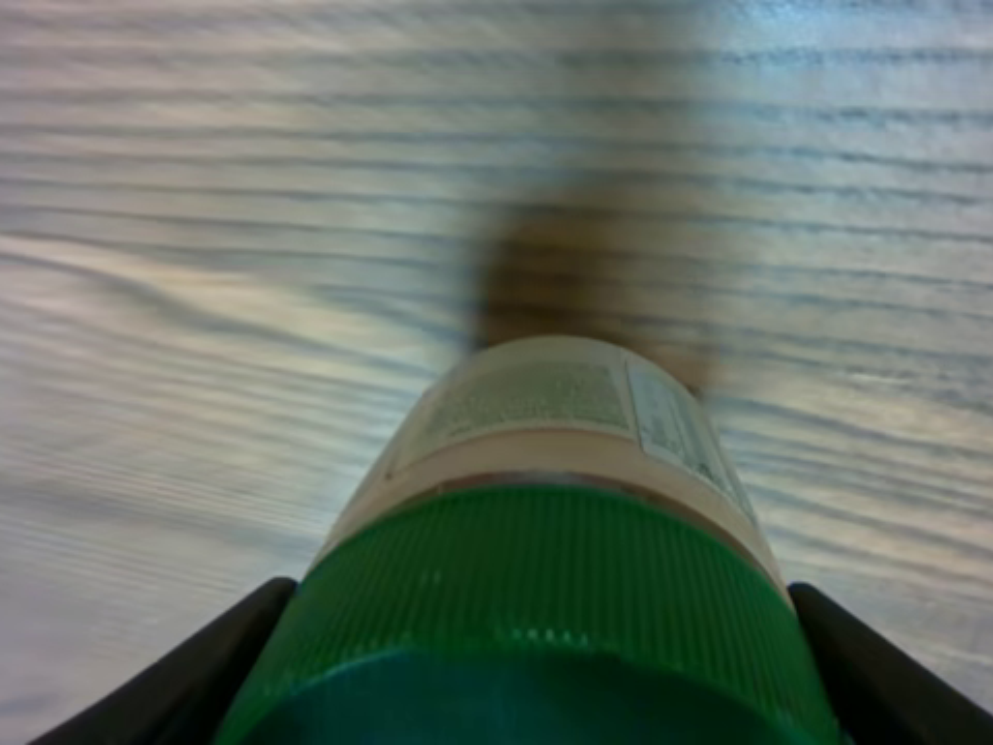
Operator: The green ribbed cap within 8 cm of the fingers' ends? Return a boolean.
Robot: True
